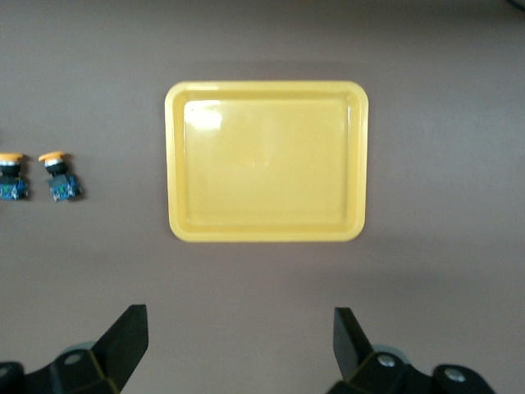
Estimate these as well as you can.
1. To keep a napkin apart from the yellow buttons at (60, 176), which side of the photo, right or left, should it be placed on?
right
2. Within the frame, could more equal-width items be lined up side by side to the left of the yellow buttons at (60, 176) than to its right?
no
